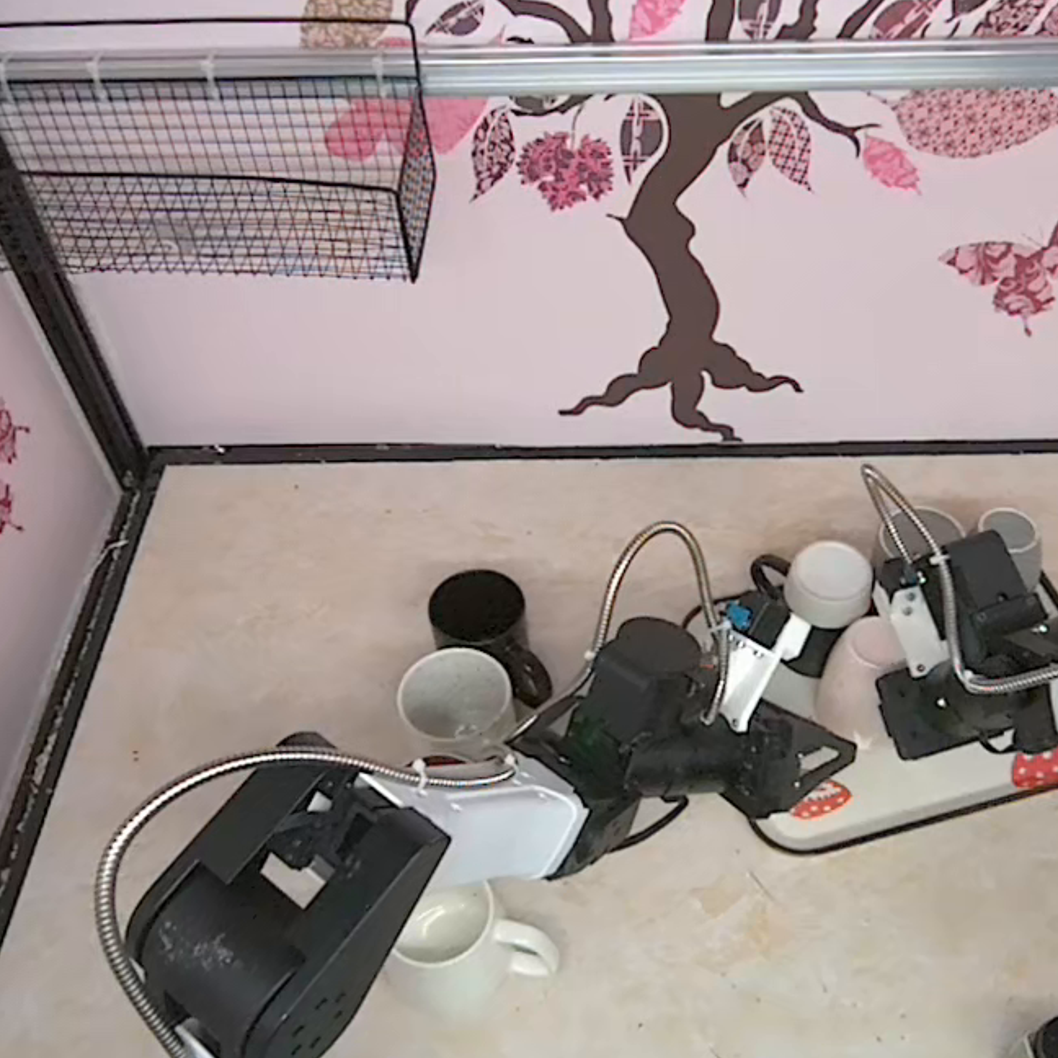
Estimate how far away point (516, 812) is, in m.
0.63
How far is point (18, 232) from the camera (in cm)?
101.2
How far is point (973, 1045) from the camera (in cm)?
86.2
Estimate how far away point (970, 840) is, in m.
0.96
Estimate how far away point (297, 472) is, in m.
1.22
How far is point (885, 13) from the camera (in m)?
0.94
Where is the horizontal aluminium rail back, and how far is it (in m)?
(649, 64), 0.945 m
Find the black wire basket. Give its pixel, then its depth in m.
(113, 147), 0.962 m
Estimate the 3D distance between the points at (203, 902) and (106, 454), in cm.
83.1
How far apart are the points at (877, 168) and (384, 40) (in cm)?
43.4
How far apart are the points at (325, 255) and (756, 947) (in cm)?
61.8
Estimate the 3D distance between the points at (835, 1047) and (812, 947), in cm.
7.4
